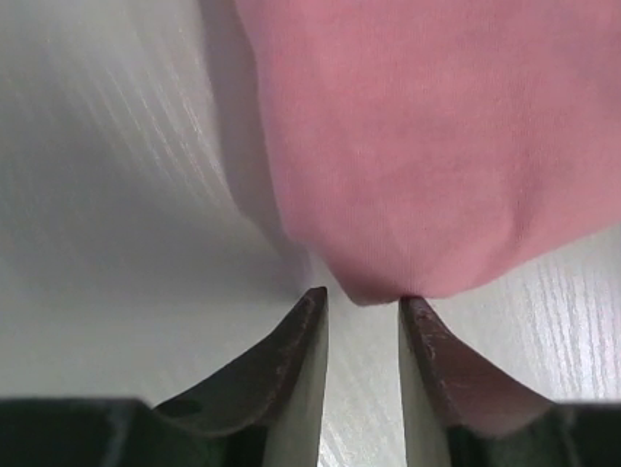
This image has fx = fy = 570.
Operator: Give me the depth of the spot at pixel (195,18). [mm] Just the number.
Robot: 119
Operator: Find the distance between the spot at pixel (242,176) and the camera. [mm] Just the number.
Robot: 132
Operator: From the camera's point of view, is the spot at pixel (133,122) more than 200 mm away? Return a boolean.
Robot: false
